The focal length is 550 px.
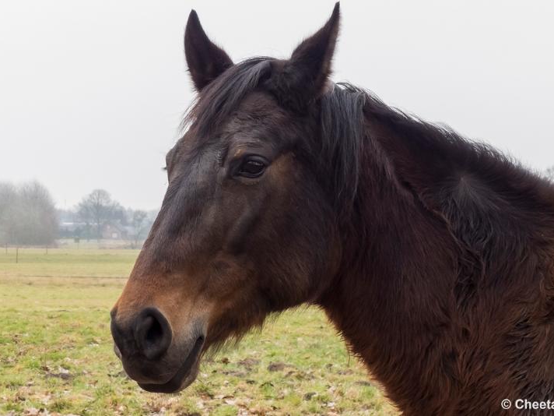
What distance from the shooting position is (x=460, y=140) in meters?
3.29

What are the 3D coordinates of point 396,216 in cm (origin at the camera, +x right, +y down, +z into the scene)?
(65, 4, 298)

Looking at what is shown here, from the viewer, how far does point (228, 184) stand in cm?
275

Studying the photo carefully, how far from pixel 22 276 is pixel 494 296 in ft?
128

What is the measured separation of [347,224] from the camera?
2.97 metres

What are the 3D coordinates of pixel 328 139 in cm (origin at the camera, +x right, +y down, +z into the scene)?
(28, -37, 296)

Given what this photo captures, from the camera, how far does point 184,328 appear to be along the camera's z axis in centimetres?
256

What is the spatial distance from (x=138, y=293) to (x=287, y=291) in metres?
0.78

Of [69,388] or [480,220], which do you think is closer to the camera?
[480,220]

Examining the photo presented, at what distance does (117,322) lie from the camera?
7.94ft

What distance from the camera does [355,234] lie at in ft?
9.79

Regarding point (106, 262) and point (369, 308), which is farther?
point (106, 262)

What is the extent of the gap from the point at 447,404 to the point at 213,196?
157cm

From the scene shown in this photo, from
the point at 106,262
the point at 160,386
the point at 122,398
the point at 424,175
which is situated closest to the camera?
the point at 160,386

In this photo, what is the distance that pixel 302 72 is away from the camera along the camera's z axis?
2995mm

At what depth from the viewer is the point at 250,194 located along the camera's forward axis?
2.76m

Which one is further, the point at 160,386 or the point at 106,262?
the point at 106,262

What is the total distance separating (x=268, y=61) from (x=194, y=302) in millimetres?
1405

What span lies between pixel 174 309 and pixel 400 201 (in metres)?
1.34

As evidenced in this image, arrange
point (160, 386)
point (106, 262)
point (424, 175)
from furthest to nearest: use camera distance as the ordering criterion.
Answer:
point (106, 262)
point (424, 175)
point (160, 386)

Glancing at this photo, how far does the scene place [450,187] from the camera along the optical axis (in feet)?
10.1

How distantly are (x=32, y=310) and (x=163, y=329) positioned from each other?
59.6 feet

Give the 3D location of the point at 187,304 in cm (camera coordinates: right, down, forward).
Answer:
(-42, 45, 260)
